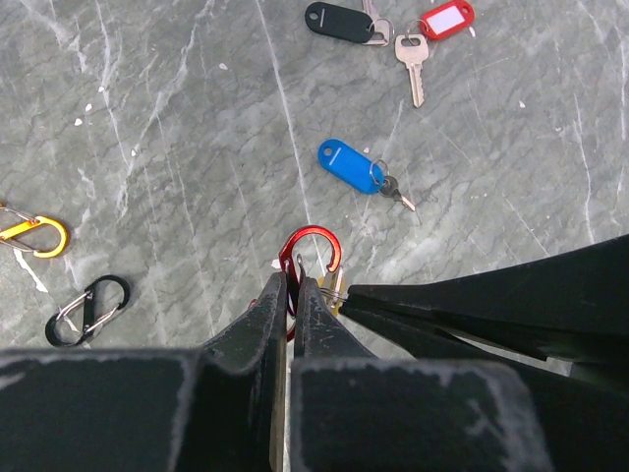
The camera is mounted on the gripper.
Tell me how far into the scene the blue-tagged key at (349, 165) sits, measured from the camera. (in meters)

0.256 m from the camera.

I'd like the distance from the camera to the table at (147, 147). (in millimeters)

Close to 233 mm.

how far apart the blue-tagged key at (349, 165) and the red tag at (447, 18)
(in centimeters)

The distance is about 13.7 cm.

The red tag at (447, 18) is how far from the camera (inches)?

About 11.0 in.

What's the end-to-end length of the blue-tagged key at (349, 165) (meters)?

Estimated 0.050 m.

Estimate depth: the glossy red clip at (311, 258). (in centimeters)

Depth: 25.1 cm.

